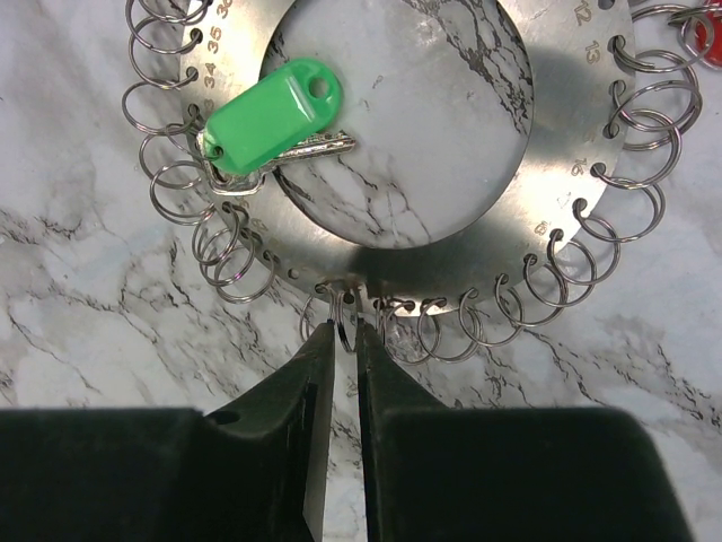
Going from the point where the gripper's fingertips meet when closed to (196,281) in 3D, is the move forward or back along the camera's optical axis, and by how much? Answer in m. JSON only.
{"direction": "forward", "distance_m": 0.028}

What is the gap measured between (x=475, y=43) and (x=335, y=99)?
4.5 centimetres

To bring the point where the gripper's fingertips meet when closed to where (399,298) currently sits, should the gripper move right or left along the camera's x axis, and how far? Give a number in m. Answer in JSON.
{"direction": "right", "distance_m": 0.019}

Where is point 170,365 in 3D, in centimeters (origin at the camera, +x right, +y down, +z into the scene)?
(-8.6, 4.1, 19.6)

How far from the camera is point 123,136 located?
16.0cm

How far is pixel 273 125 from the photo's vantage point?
0.459 ft

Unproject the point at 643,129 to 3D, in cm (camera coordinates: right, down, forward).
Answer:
(8.0, -4.1, 12.6)

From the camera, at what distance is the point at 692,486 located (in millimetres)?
31

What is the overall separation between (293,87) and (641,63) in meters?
0.098

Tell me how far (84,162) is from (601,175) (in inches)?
7.16

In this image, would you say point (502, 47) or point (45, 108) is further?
point (45, 108)

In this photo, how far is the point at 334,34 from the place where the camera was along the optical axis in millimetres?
136

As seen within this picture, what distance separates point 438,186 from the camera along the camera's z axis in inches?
5.82

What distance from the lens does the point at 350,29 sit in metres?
0.134

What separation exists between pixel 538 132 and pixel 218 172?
10.7 centimetres

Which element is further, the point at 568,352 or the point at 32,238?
the point at 32,238

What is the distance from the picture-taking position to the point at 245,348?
185 millimetres

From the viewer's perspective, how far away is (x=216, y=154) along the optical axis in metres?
0.148

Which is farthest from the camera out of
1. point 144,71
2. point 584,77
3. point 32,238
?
point 32,238

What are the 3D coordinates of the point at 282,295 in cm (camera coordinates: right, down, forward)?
(-3.2, 0.9, 17.3)

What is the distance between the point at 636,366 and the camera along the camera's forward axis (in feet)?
0.524

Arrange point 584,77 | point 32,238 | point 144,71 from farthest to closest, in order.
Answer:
point 32,238
point 144,71
point 584,77

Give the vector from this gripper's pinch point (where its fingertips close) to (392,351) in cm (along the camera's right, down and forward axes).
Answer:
(1.7, 1.1, 2.5)

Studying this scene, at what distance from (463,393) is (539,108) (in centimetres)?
10.7

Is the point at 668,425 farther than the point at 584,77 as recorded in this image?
Yes

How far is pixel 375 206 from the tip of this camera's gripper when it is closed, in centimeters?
4.4

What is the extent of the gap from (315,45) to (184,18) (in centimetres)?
4.3
